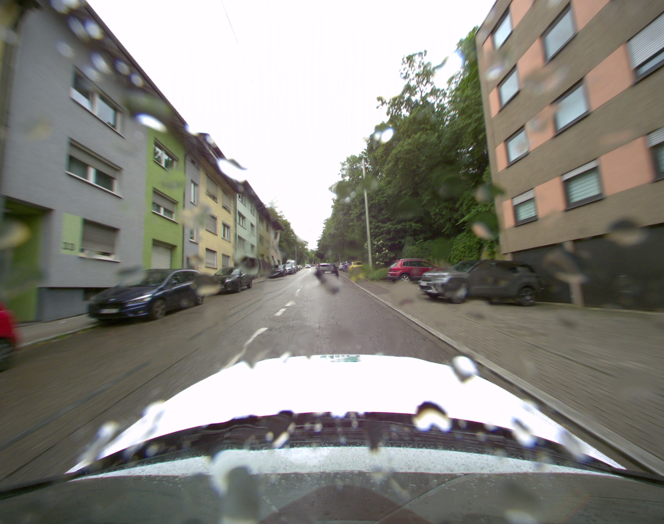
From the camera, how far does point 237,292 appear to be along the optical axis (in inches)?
604

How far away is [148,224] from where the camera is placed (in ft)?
39.8

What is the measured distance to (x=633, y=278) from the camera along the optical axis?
6811mm

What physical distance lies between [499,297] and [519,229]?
3.80 m

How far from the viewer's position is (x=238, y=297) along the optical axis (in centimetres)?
1248

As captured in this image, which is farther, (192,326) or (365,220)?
(365,220)

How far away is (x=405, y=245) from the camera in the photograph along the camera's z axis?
20219 mm

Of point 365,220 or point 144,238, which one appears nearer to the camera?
point 144,238

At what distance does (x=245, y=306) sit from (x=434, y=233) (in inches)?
725

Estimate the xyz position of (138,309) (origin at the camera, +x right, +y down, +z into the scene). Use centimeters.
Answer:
(-591, 146, 740)

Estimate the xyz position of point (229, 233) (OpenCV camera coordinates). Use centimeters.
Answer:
(-1012, -253, 2340)

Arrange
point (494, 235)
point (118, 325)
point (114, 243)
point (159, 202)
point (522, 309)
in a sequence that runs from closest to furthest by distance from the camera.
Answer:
1. point (118, 325)
2. point (522, 309)
3. point (114, 243)
4. point (159, 202)
5. point (494, 235)

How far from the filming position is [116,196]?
10338mm

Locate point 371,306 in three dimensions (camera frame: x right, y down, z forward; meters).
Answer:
(1.25, 1.63, 8.84)

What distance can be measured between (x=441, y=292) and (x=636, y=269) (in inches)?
198

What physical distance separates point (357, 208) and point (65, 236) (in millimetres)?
18333

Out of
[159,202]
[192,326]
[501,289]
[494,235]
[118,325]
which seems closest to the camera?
[192,326]

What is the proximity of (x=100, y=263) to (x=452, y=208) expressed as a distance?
24.0 meters

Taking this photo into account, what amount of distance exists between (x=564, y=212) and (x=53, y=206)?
16919 mm

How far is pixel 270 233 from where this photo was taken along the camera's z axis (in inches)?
1644

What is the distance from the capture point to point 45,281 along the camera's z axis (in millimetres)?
7731

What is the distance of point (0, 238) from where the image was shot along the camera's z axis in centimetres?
644
